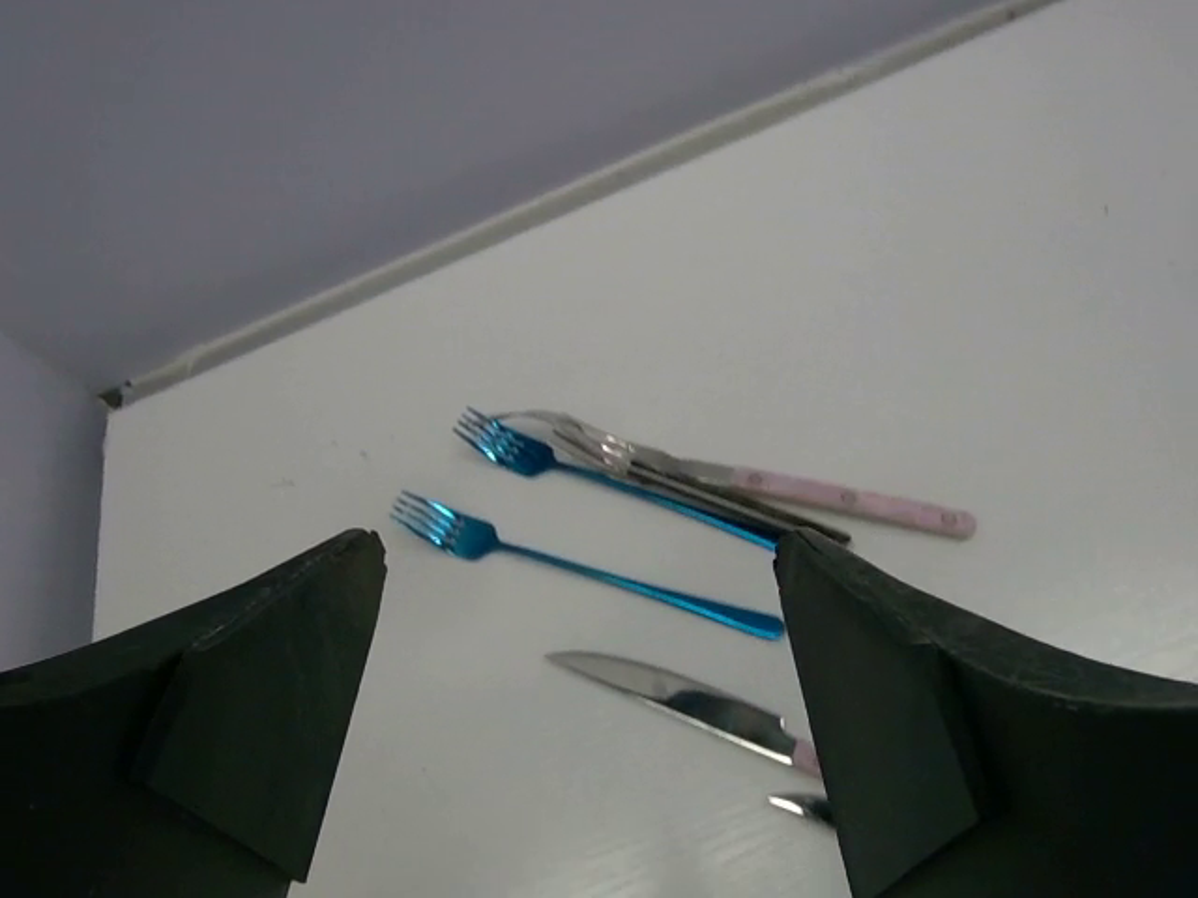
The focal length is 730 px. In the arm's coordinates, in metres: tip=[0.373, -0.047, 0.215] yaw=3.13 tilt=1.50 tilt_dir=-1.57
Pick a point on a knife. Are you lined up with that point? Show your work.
Knife: pixel (708, 709)
Going straight down, the gripper lands at: (706, 762)
Offset right in the picture ≈ 0.003 m
Offset up in the picture ≈ 0.021 m
Picture right, in the arm's axes = (cos(yaw), sin(yaw)) = (cos(3.13), sin(3.13)) = (-1.000, 0.012)
Picture up, in the arm's axes = (-sin(yaw), cos(yaw)) = (-0.012, -1.000)
Move = offset right × picture right + offset up × picture up = 0.003 × (-1.000, 0.012) + 0.021 × (-0.012, -1.000) = (-0.003, -0.021) m
New position = tip + move = (0.373, -0.047) + (-0.003, -0.021) = (0.370, -0.068) m
Distance to move = √((-0.003)² + (-0.021)²) = 0.021 m
Lined up (within 0.02 m)? 0.021 ≥ 0.02, so no
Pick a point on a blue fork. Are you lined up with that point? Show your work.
Blue fork: pixel (459, 534)
Going straight down, the gripper lands at: (706, 762)
Offset right in the picture ≈ -0.122 m
Offset up in the picture ≈ 0.123 m
Picture right, in the arm's axes = (cos(yaw), sin(yaw)) = (cos(3.13), sin(3.13)) = (-1.000, 0.012)
Picture up, in the arm's axes = (-sin(yaw), cos(yaw)) = (-0.012, -1.000)
Move = offset right × picture right + offset up × picture up = -0.122 × (-1.000, 0.012) + 0.123 × (-0.012, -1.000) = (0.121, -0.124) m
New position = tip + move = (0.373, -0.047) + (0.121, -0.124) = (0.494, -0.171) m
Distance to move = √(0.121² + (-0.124)²) = 0.173 m
Lined up (within 0.02 m)? 0.173 ≥ 0.02, so no
